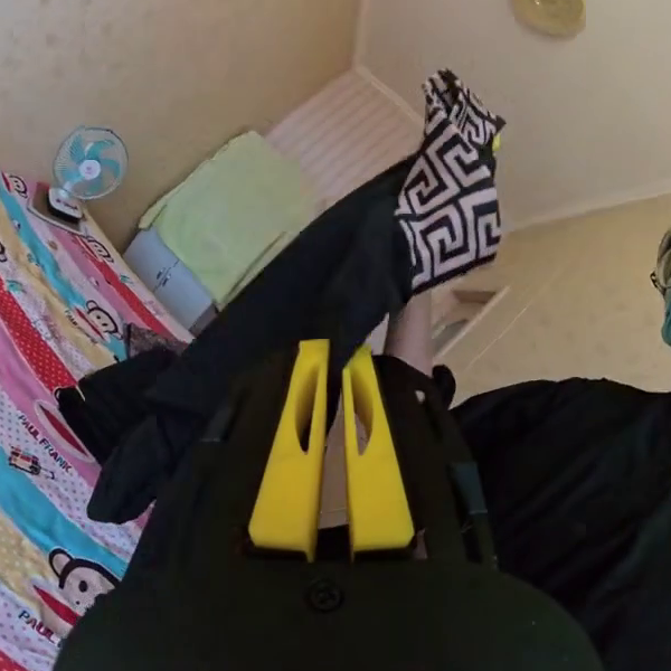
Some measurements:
the spot at pixel (x=301, y=88) z distance from camera (meters): 2.31
measured distance the spot at pixel (x=247, y=101) to the spot at pixel (x=340, y=87) (meters): 1.10
which farther the spot at pixel (x=351, y=106) or the spot at pixel (x=167, y=230): spot at pixel (x=351, y=106)
spatial distance the spot at pixel (x=190, y=236) to the spot at pixel (x=167, y=230) (meters): 0.21
viewer distance to the spot at pixel (x=217, y=103) (meters): 1.80
